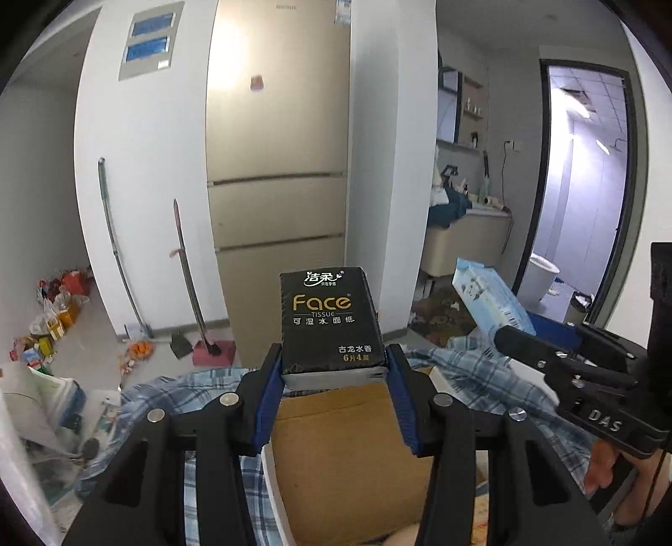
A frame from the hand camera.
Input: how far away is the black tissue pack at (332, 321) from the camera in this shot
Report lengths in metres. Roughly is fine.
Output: 0.12 metres
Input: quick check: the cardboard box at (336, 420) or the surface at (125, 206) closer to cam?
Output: the cardboard box at (336, 420)
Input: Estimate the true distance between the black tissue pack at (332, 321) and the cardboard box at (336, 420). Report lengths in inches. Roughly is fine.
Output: 9 inches
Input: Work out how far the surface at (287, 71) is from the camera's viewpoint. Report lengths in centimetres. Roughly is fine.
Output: 67 centimetres
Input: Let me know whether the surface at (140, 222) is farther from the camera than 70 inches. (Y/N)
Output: N
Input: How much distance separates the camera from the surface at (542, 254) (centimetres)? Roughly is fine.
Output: 253 centimetres
